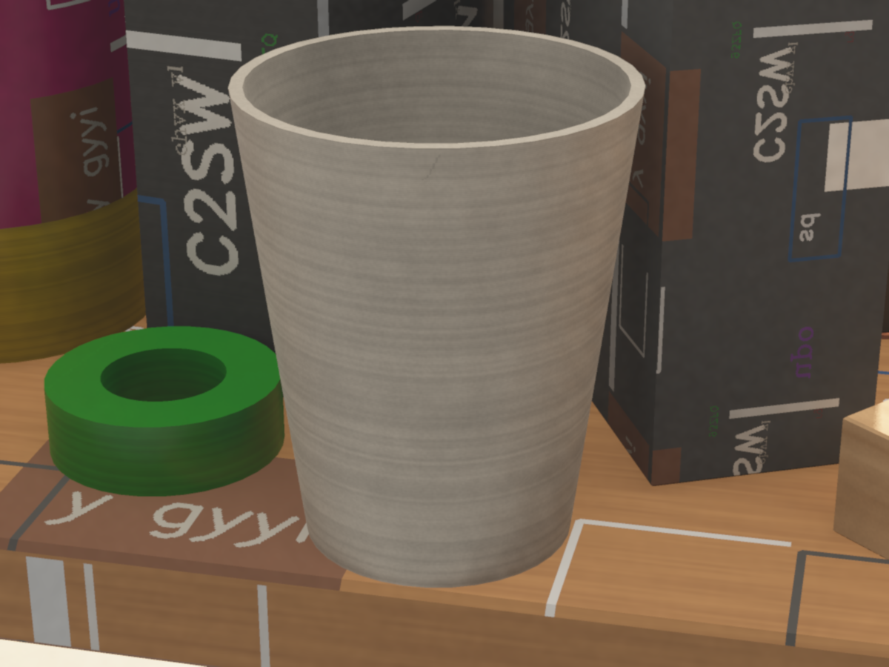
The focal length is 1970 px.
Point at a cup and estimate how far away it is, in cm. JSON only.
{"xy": [437, 283], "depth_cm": 40.3}
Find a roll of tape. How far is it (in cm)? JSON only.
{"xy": [166, 432], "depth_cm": 47.6}
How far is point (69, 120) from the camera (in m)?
0.53
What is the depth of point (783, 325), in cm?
47.4
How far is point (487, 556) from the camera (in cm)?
44.2
